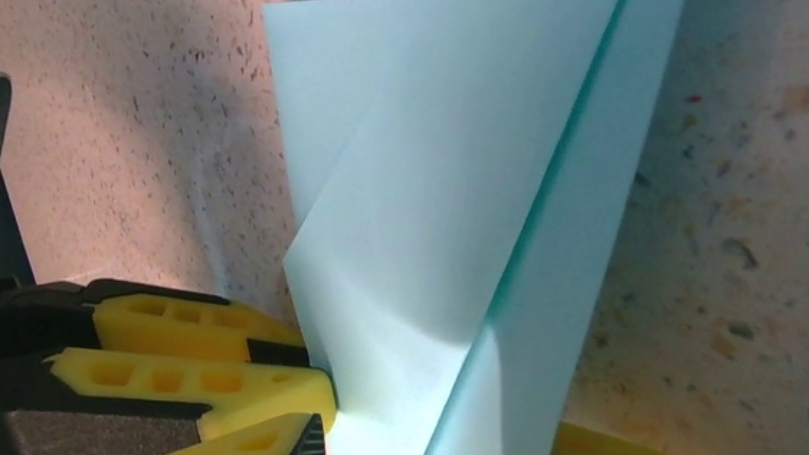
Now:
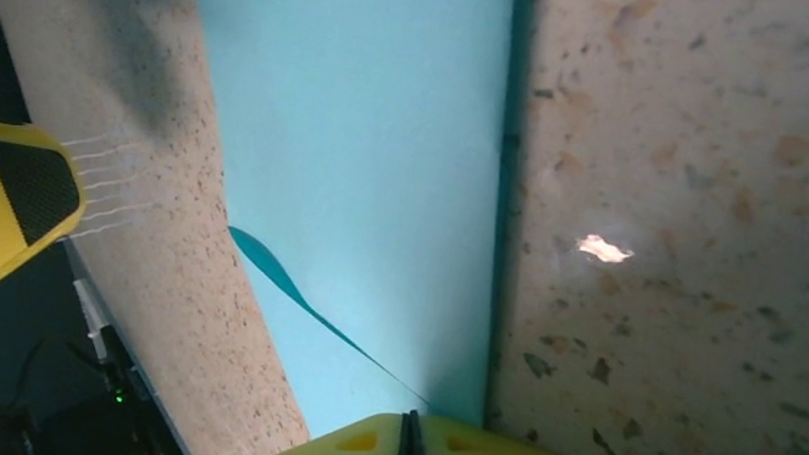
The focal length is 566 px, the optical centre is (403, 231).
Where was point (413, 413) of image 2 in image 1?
on the gripper
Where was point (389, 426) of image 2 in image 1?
on the gripper
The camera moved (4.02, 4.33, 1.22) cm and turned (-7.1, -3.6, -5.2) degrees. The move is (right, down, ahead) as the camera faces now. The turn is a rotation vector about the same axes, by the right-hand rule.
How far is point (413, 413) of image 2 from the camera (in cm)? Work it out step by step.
Same point in image 1: it moves with the camera, so can't triangulate
Depth by eye ≈ 8.7 cm
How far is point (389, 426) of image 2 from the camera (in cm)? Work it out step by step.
Same point in image 1: it moves with the camera, so can't triangulate
Depth by eye ≈ 8.2 cm
